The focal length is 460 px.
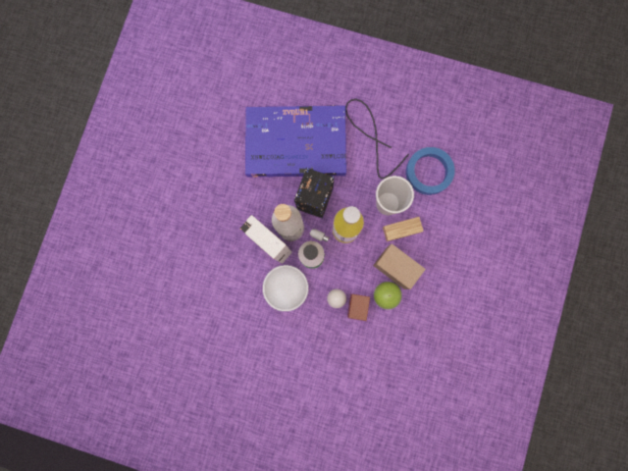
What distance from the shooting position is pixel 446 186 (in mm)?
1045

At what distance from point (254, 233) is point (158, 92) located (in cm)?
48.6

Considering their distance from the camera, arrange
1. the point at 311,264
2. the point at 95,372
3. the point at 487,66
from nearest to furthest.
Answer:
the point at 311,264 → the point at 95,372 → the point at 487,66

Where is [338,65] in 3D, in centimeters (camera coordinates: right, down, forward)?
(5.8, -41.0, 110.8)

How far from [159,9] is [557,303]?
1.17 metres

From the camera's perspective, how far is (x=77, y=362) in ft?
3.42

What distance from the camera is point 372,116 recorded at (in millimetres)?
1087

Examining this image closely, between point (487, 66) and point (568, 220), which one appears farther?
point (487, 66)

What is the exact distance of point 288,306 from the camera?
1.03m

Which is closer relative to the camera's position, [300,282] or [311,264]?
[311,264]

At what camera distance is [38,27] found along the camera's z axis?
1843 mm

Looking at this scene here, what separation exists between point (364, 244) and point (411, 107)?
0.35 metres

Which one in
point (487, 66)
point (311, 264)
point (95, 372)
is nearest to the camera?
point (311, 264)

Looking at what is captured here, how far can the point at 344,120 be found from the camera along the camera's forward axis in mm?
1062

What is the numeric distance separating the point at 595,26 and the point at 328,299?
5.354ft

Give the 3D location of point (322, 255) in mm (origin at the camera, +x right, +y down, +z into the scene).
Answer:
(17, 41, 941)

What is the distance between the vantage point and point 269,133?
1062 mm

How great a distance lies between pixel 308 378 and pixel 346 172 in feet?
1.57

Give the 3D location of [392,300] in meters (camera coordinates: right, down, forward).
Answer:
(0.170, 0.140, 0.988)

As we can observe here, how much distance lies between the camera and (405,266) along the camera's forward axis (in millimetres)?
973

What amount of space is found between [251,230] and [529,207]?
0.64 meters

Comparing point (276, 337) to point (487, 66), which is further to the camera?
point (487, 66)

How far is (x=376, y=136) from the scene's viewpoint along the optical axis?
108.2cm
